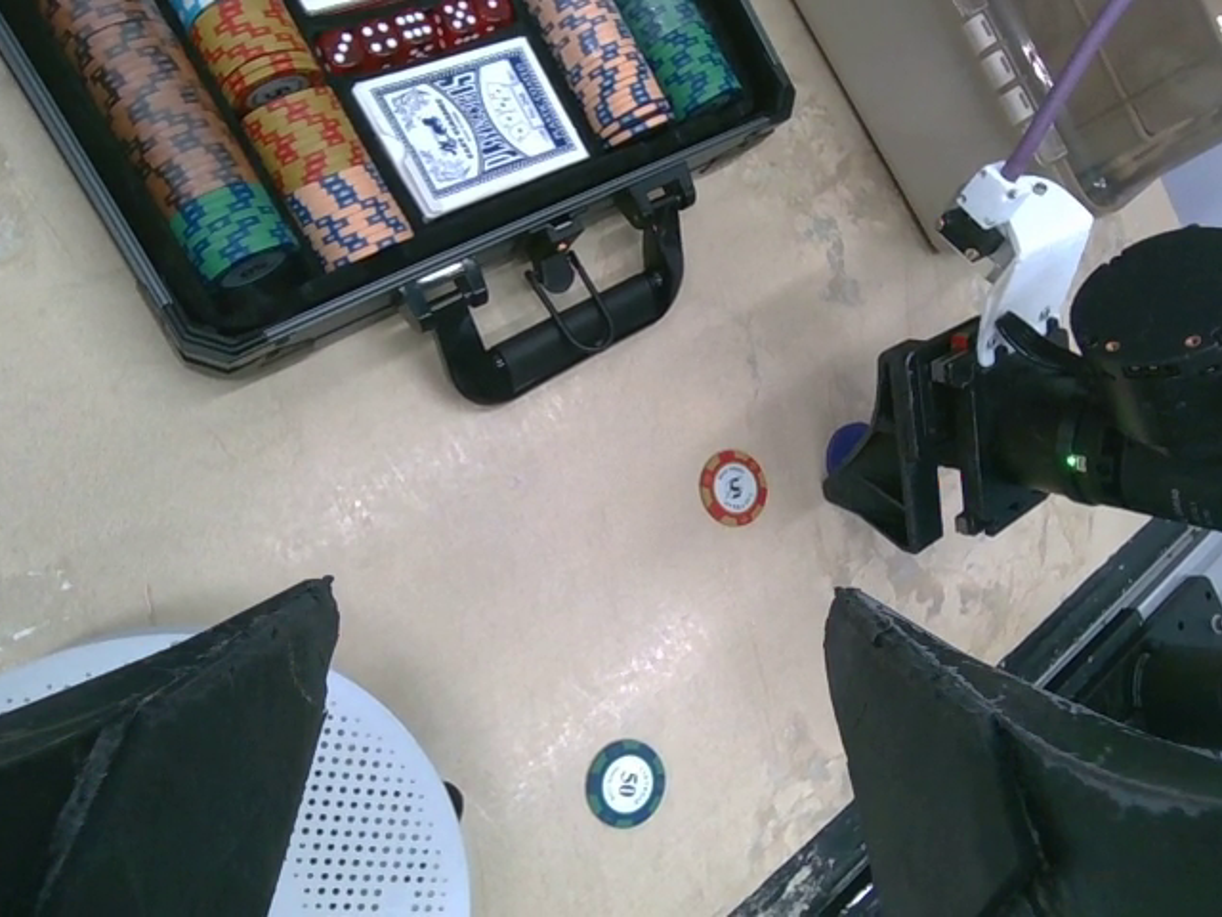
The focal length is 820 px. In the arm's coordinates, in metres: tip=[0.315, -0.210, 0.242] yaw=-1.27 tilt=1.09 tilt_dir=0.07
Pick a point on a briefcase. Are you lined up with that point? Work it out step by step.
Briefcase: pixel (214, 346)
Spot straight below the gripper: (391, 615)
Gap right in the picture ≈ -0.076 m
Gap up in the picture ≈ 0.093 m
Picture right, in the arm's axes = (cos(yaw), sin(yaw)) = (cos(-1.27), sin(-1.27)) = (0.296, -0.955)
Picture up, in the arm's axes = (-sin(yaw), cos(yaw)) = (0.955, 0.296)
Move = gap right × picture right + gap up × picture up = -0.076 × (0.296, -0.955) + 0.093 × (0.955, 0.296) = (0.066, 0.100) m
New position = tip + move = (0.315, -0.210) + (0.066, 0.100) = (0.381, -0.110) m
Distance to move = √(0.066² + 0.100²) = 0.120 m
Lined up (within 0.02 m)? 0.120 ≥ 0.02, so no
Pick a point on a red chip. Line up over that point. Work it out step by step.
Red chip: pixel (734, 484)
Spot straight below the gripper: (391, 615)
Gap right in the picture ≈ 0.172 m
Gap up in the picture ≈ 0.070 m
Picture right, in the arm's axes = (cos(yaw), sin(yaw)) = (cos(-1.27), sin(-1.27)) = (0.296, -0.955)
Picture up, in the arm's axes = (-sin(yaw), cos(yaw)) = (0.955, 0.296)
Move = gap right × picture right + gap up × picture up = 0.172 × (0.296, -0.955) + 0.070 × (0.955, 0.296) = (0.118, -0.144) m
New position = tip + move = (0.315, -0.210) + (0.118, -0.144) = (0.433, -0.354) m
Distance to move = √(0.118² + (-0.144)²) = 0.186 m
Lined up before moving (within 0.02 m)? 0.186 ≥ 0.02, so no
